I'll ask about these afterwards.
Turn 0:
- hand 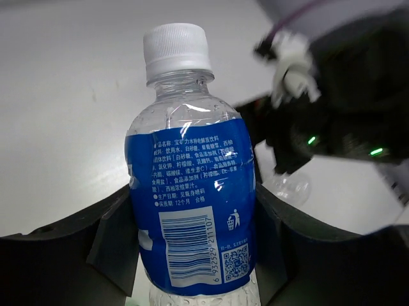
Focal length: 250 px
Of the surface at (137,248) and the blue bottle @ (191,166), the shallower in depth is the blue bottle @ (191,166).
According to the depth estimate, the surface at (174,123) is 96 mm from the camera.
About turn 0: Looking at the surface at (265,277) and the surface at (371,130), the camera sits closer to the surface at (265,277).
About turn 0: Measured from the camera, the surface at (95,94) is 400 mm away.
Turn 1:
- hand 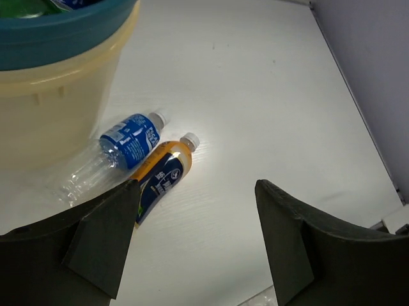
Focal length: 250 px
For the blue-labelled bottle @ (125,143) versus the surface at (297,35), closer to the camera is the blue-labelled bottle @ (125,143).
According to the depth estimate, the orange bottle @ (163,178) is 354 mm from the camera.
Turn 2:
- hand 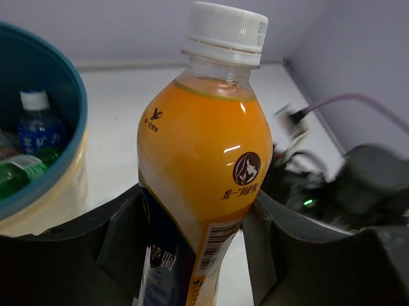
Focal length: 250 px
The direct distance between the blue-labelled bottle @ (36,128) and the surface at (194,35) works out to 330 mm.
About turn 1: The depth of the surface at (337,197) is 583 mm.
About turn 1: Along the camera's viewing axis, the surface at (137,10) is 200 mm out.
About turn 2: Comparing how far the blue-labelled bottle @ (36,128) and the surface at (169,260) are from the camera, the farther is the blue-labelled bottle @ (36,128).
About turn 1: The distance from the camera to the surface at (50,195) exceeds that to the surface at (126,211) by 210 mm.
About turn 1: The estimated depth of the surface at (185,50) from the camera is 519 mm.
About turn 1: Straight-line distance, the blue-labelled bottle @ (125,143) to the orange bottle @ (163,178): 71 mm.
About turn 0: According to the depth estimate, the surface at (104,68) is 418 mm from the camera.
